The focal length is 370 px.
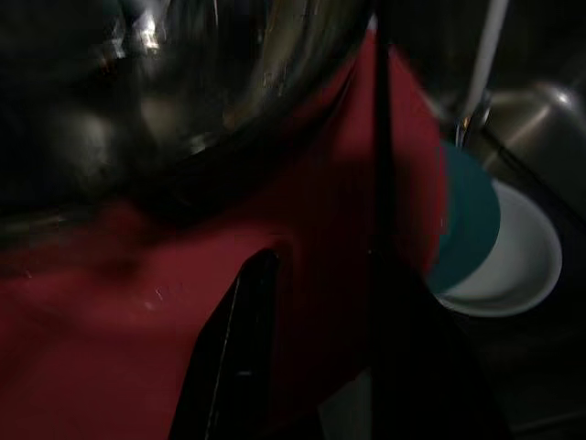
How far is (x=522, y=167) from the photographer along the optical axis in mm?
491

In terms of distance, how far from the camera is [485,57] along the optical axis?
0.866ft

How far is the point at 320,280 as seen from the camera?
0.120m

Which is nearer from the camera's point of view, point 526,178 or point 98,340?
point 98,340

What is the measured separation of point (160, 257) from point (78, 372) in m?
0.041

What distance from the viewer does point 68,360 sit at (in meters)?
0.110

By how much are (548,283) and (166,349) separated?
37.6 centimetres

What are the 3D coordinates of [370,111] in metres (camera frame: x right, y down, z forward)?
(0.029, -0.043, 0.151)

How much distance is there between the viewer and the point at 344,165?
0.144 metres

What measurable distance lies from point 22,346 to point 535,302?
1.331 ft

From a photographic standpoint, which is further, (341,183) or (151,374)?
(341,183)

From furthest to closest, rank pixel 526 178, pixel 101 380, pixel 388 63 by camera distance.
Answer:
pixel 526 178
pixel 388 63
pixel 101 380

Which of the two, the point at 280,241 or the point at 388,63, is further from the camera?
the point at 388,63

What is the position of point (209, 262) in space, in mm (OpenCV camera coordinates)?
(-31, 15, 130)

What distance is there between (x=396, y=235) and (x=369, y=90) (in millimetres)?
67

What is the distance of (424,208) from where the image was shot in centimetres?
12.5

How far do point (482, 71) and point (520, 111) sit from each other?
0.963ft

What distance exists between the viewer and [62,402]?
101 millimetres

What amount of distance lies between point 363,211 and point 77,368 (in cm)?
10.1

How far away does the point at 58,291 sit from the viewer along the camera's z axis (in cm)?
12.2

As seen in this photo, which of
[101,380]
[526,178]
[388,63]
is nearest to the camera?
[101,380]

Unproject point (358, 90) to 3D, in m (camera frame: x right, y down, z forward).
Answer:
(0.025, -0.054, 0.158)

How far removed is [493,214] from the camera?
0.353 meters
